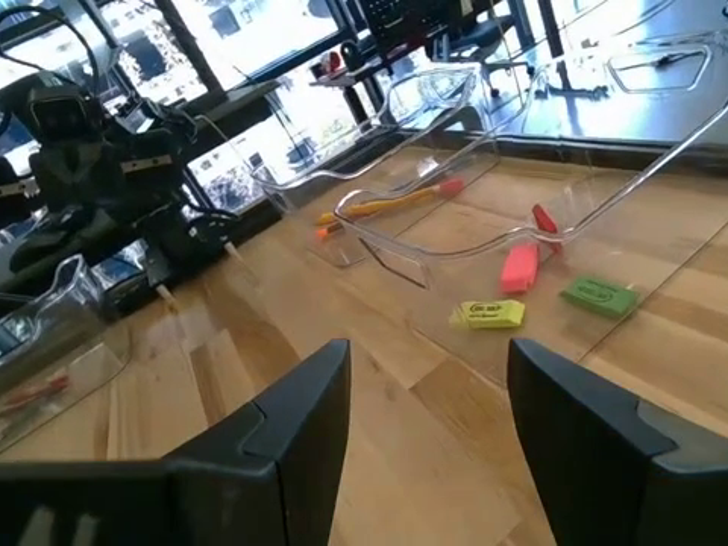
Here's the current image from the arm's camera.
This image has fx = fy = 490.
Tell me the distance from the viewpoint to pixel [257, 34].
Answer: 2807 millimeters.
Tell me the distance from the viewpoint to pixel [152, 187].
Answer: 535 millimeters.
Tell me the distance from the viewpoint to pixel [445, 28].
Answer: 2455 millimeters.
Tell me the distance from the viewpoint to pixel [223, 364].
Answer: 457 millimeters.
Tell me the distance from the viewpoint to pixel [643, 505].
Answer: 59 millimeters.
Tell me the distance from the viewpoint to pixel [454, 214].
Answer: 499 millimeters.
